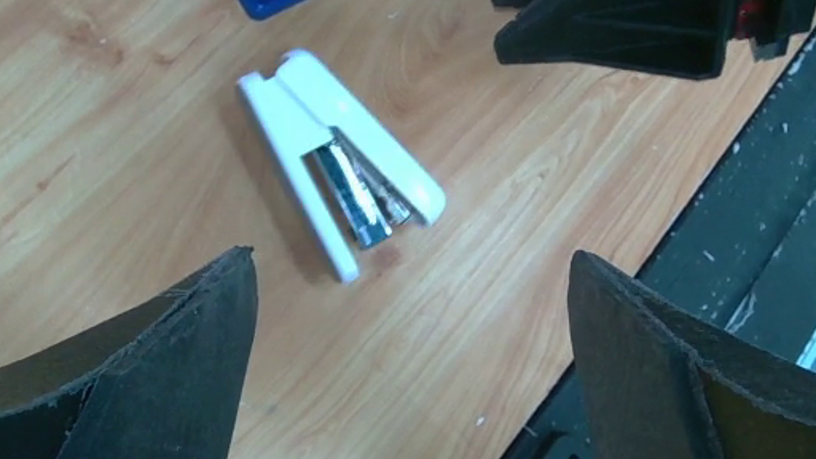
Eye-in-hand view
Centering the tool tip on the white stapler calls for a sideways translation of four centimetres to the left.
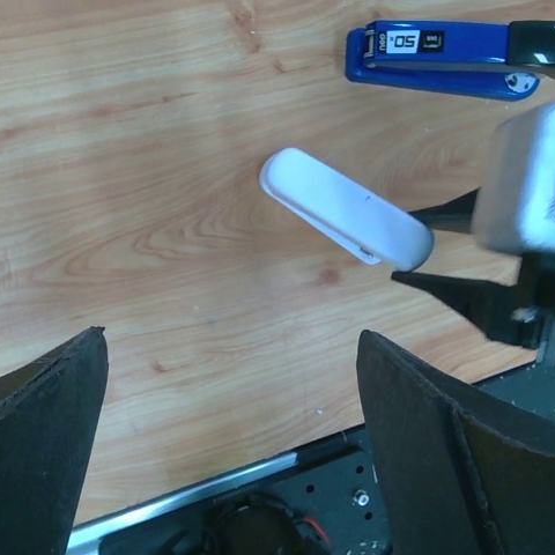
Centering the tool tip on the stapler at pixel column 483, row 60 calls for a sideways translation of fifteen centimetres to the right.
